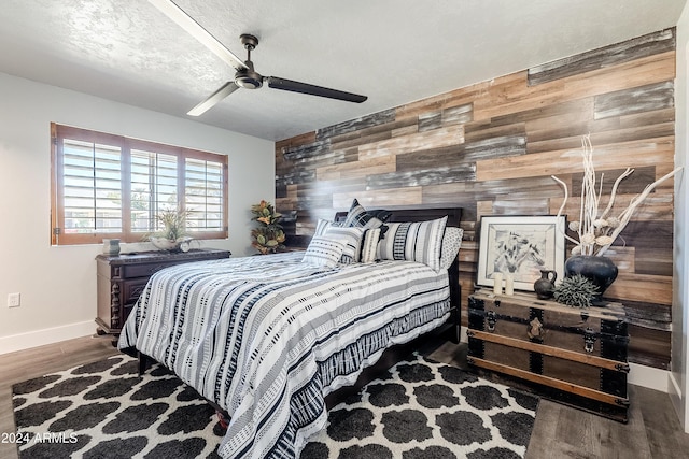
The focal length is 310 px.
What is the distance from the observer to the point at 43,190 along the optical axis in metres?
3.08

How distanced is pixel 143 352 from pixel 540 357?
9.17 ft

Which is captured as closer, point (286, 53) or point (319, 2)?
point (319, 2)

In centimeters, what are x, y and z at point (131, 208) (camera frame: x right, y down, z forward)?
(-251, -25, 363)

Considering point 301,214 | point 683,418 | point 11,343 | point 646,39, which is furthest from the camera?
point 301,214

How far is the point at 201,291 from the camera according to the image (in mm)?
1881

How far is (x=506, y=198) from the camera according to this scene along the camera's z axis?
2916 millimetres

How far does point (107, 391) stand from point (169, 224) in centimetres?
199

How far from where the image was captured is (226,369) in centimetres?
155

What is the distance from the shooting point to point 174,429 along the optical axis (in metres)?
1.75

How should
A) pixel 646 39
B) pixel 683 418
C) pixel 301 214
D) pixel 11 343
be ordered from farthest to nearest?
pixel 301 214 > pixel 11 343 > pixel 646 39 > pixel 683 418

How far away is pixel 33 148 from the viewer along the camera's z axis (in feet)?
9.93

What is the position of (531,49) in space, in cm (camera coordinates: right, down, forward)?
(151, -145, 248)

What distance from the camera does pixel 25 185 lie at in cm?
299

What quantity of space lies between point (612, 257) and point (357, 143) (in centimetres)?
290

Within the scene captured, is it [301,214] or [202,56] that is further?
[301,214]

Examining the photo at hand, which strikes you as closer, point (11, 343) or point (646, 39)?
point (646, 39)

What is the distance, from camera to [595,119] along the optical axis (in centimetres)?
248

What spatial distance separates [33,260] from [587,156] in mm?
5169

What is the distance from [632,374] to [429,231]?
6.04 feet

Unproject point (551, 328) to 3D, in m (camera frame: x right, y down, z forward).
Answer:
(1.40, 0.67, 2.08)

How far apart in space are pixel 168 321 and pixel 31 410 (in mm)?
949

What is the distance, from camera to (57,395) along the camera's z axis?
2.10 metres
